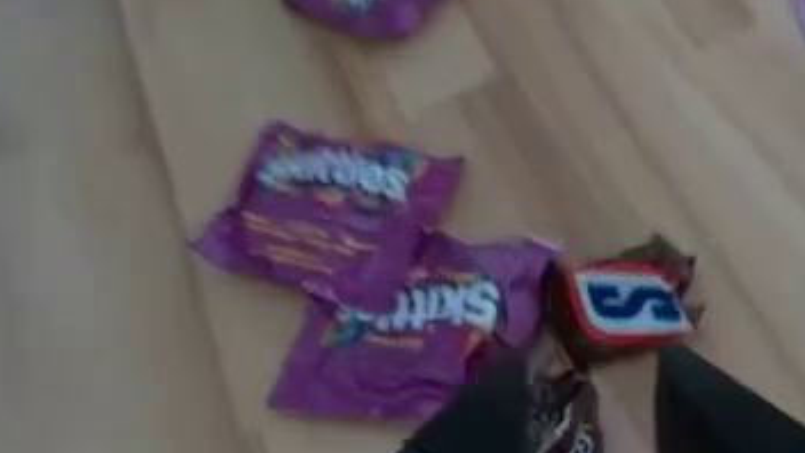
0.095 m forward along the gripper axis — would that still leave it short of the small brown candy @ 559,440? True or false?
false
Robot, how far up or down in your own frame do you need to shift to line up with the small brown candy @ 559,440 in meters? Tell me briefly.
Moving 0.062 m down aligns it.
